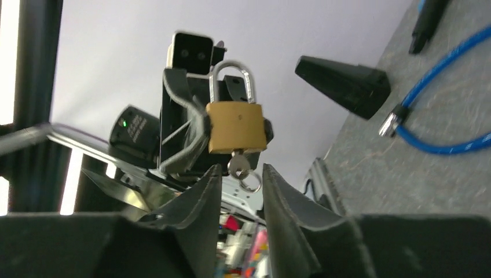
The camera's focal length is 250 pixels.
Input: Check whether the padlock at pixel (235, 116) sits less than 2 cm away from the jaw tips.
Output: No
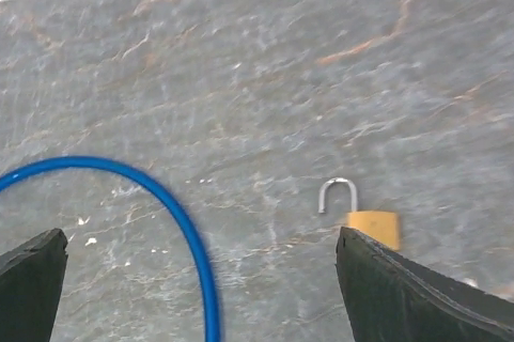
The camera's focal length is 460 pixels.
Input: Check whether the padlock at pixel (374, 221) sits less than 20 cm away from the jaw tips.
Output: No
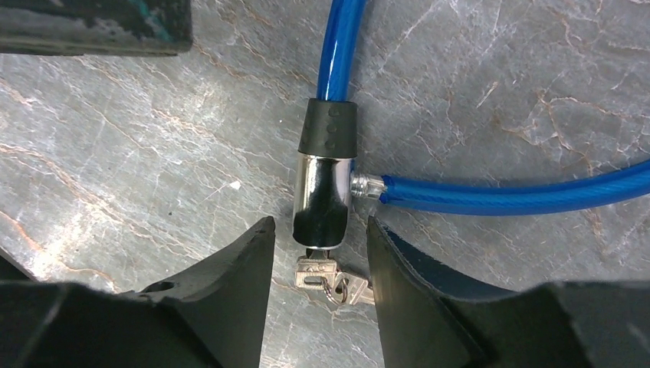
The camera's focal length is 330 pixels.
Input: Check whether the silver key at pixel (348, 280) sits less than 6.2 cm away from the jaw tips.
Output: Yes
